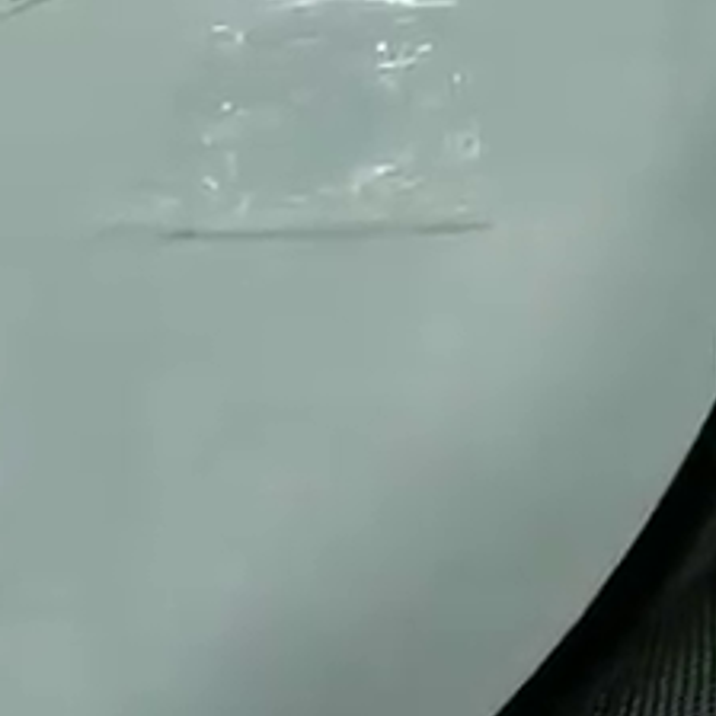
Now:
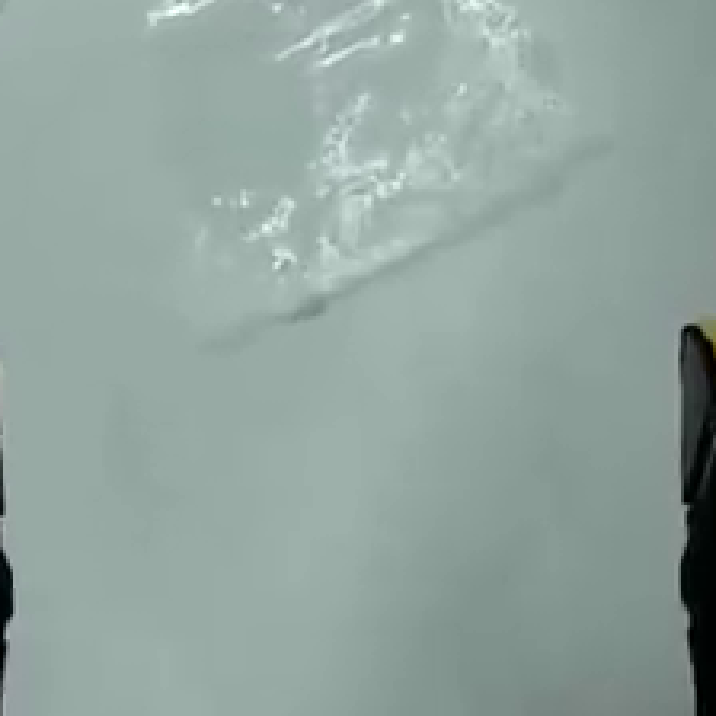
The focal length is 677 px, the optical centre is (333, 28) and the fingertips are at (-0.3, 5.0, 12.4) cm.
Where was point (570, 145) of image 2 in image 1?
[459, 212]
